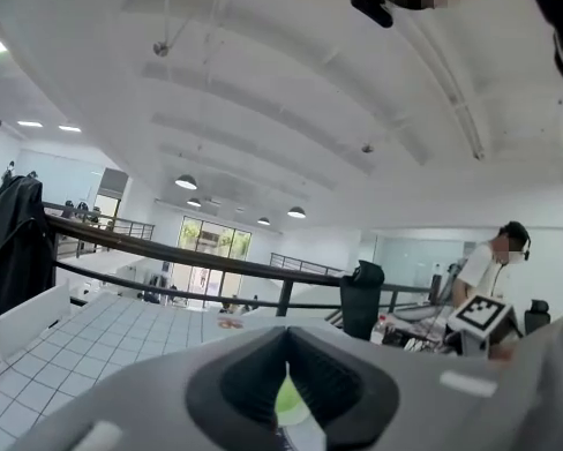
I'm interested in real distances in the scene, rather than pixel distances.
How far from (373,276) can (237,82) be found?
334.6cm

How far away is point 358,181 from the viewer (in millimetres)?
4506

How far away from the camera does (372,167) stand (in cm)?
384.1

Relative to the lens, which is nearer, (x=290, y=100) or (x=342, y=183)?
(x=290, y=100)

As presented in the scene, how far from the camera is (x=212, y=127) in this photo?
3517 mm

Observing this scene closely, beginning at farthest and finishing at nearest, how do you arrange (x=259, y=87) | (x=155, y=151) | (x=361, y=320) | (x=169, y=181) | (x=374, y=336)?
(x=169, y=181) > (x=155, y=151) > (x=259, y=87) > (x=361, y=320) > (x=374, y=336)

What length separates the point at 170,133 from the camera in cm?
360.4

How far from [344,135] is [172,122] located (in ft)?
12.315

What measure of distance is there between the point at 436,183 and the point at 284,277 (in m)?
3.842

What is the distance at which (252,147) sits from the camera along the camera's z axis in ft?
13.232

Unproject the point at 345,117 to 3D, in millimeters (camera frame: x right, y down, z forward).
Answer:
(1105, -1916, 2727)

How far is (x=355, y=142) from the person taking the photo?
10.670ft

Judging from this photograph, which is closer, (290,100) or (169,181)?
(290,100)

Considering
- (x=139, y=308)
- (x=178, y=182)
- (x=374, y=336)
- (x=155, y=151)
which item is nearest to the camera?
(x=139, y=308)

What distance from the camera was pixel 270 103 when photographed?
2809 millimetres

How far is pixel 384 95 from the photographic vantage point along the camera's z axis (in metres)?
2.025

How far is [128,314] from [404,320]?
6.230 ft

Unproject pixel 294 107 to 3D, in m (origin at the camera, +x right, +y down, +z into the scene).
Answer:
(0.232, -2.100, 2.819)

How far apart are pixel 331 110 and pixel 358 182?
2.401m

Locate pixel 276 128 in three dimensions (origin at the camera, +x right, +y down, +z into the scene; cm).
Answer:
(-10.5, -198.2, 335.0)

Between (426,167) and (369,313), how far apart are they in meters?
3.667

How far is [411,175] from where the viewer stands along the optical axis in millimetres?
3337

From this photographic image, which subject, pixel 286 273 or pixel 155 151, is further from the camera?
pixel 155 151
